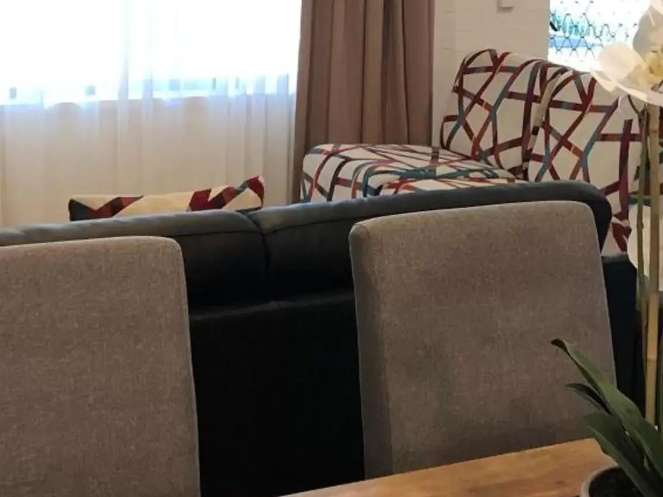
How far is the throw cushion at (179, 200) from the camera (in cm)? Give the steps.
Opposite edges: (68, 214), (265, 191)
True size ≈ 39.9 cm
Size in the image = √((265 − 68)² + (214 − 191)²) = 198 px
Focal length ≈ 1340 px
Distance = focal length × true size ÷ size in the image = 1340 × 39.9 ÷ 198 = 270.0 cm
